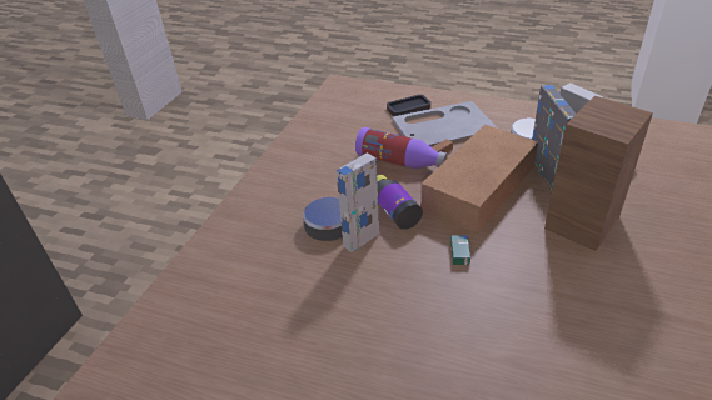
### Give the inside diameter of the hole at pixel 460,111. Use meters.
About 0.046 meters

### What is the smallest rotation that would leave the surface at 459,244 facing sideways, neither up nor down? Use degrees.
About 89°

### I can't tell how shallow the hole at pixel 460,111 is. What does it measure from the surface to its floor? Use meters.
About 0.009 meters

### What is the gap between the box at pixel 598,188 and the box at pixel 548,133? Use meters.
About 0.020 meters

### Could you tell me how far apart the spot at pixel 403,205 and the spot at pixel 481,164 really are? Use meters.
About 0.175 meters

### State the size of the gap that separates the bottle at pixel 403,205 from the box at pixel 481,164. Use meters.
About 0.016 meters

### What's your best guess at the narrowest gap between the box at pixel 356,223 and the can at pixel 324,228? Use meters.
About 0.016 meters

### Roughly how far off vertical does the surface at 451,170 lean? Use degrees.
About 90°

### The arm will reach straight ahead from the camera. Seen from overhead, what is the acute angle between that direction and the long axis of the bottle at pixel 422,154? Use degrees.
About 60°

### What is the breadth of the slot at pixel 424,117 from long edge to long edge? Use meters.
About 0.035 meters

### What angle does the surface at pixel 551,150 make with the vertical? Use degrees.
About 0°

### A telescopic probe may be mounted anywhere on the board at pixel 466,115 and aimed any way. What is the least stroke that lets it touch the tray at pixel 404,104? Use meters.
About 0.009 meters

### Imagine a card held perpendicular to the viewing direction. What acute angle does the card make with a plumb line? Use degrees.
About 39°

